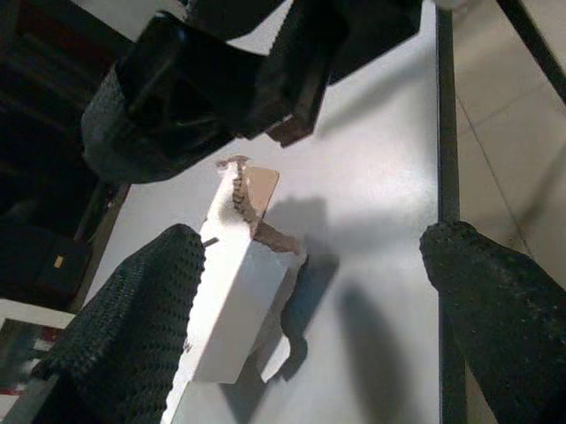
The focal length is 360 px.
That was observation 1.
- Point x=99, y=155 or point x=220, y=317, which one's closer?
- Point x=99, y=155
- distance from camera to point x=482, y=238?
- 8.2 centimetres
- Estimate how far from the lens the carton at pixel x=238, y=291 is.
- 16.4 centimetres
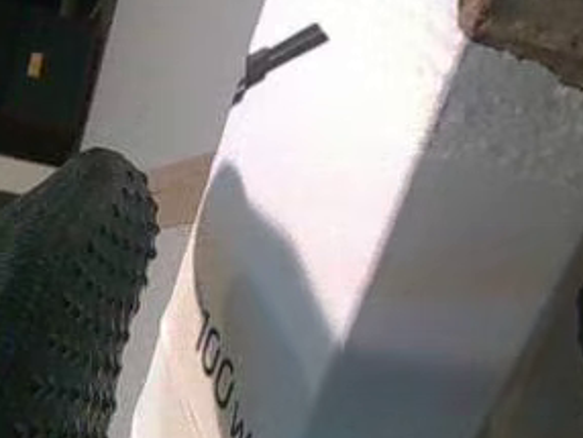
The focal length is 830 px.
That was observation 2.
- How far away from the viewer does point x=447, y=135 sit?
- 8.2 centimetres
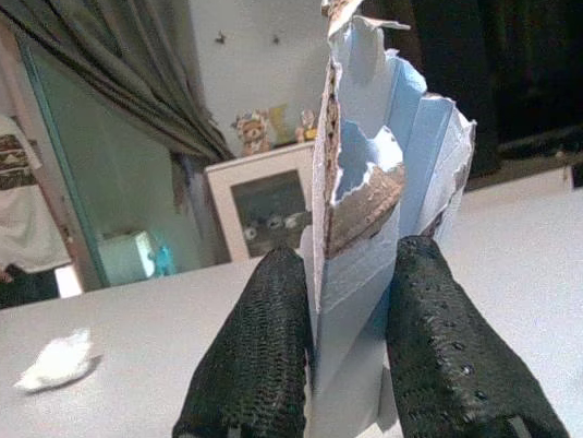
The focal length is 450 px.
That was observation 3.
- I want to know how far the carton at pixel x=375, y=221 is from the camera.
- 6.7 centimetres
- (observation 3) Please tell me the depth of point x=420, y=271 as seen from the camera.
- 7.4 centimetres
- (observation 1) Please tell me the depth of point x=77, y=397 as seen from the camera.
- 5.5 centimetres
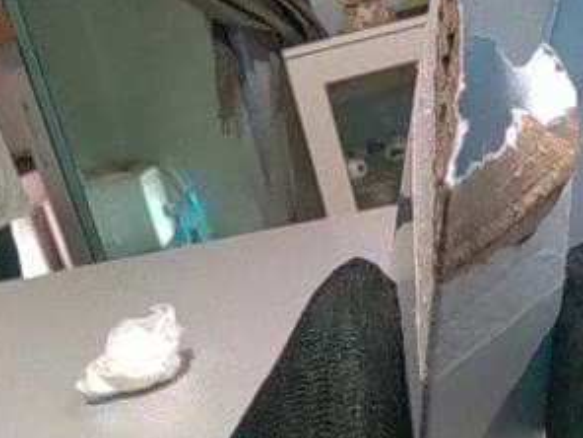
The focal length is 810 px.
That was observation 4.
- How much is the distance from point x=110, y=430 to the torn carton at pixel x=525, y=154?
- 42.6 centimetres
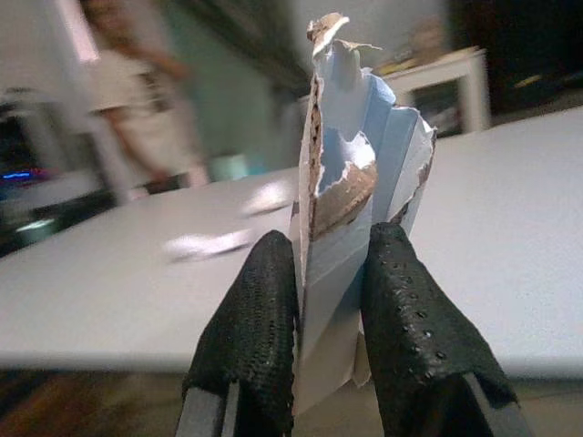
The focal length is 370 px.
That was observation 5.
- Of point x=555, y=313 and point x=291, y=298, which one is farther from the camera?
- Point x=555, y=313
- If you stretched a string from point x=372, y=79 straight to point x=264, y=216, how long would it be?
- 44.8 centimetres
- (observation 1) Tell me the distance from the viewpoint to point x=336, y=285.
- 16.5 centimetres
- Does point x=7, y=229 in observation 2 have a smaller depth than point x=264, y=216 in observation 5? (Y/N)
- Y
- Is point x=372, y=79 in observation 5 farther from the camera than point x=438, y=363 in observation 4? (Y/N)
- Y
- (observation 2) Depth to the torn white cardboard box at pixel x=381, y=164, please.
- 8.1 centimetres
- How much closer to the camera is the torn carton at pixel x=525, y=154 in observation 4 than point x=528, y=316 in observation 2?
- 3.0 centimetres
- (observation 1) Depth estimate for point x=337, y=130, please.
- 20.9 centimetres
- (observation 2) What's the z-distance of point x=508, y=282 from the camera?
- 9.2 centimetres
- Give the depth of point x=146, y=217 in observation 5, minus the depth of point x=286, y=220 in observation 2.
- 65.9 centimetres
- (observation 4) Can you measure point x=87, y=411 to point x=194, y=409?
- 7.9 centimetres
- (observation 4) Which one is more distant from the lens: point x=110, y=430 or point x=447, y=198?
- Point x=110, y=430
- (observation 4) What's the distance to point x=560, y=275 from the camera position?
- 7.0 centimetres
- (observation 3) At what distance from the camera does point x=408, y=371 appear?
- 6.8 centimetres
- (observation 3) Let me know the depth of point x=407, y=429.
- 6.8 centimetres
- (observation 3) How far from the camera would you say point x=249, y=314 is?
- 6.8 centimetres
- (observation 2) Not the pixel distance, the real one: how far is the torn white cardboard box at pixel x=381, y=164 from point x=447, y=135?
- 0.7 centimetres
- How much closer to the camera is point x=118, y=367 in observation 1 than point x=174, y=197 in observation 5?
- 78.6 centimetres
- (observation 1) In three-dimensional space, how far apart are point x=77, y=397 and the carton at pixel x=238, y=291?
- 11.1 centimetres
